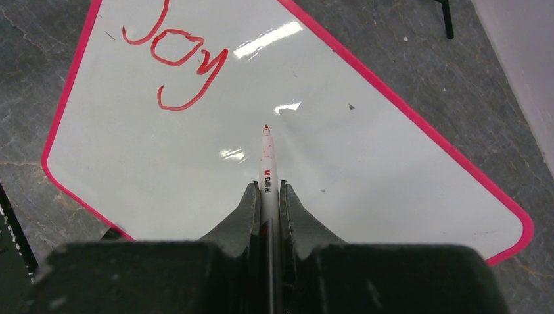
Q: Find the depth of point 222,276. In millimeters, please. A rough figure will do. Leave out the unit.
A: 38
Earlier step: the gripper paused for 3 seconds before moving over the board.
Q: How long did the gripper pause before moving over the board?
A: 3 seconds
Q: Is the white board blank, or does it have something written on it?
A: It has red handwriting on it near one edge.
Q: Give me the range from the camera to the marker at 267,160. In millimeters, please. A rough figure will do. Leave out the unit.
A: 156
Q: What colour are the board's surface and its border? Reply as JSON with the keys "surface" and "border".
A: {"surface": "white", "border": "pink"}
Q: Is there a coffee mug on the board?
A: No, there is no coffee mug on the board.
